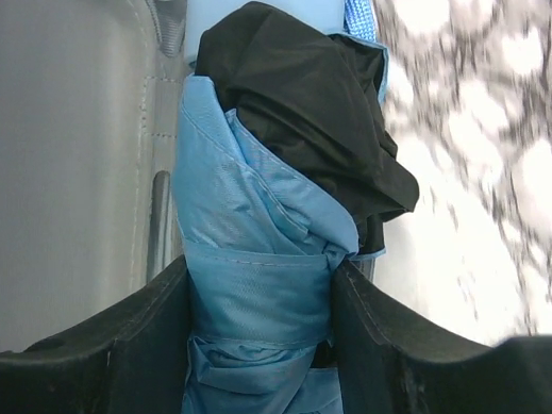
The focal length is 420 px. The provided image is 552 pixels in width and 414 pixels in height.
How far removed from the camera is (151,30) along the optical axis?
150mm

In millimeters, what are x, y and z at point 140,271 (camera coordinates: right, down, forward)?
(-54, 26, 167)

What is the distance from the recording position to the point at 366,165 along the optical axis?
0.346 ft

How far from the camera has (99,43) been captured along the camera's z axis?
152 millimetres

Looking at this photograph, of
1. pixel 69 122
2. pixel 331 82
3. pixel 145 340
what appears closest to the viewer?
pixel 145 340

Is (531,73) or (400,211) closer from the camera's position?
(400,211)

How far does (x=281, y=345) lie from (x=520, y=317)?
11.6 centimetres

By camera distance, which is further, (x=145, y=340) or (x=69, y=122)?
(x=69, y=122)

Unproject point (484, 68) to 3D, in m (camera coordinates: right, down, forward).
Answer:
(0.086, -0.057, 0.170)

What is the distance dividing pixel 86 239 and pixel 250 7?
0.353 feet

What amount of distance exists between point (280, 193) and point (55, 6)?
4.18 inches

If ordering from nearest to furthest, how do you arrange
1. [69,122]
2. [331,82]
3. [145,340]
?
[145,340] < [331,82] < [69,122]

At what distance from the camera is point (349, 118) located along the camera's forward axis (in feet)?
0.34

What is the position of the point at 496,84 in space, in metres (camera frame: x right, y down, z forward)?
(0.090, -0.050, 0.169)

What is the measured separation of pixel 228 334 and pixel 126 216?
7.3 centimetres

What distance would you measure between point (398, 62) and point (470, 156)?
0.05 m

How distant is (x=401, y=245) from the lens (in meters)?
0.18

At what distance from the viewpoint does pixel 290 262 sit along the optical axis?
4.42 inches

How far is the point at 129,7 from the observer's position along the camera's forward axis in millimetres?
149

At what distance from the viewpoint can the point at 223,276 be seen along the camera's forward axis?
0.11m

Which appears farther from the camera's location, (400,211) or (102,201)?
(102,201)

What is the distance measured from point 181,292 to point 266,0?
0.09 m

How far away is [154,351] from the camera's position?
0.09 meters
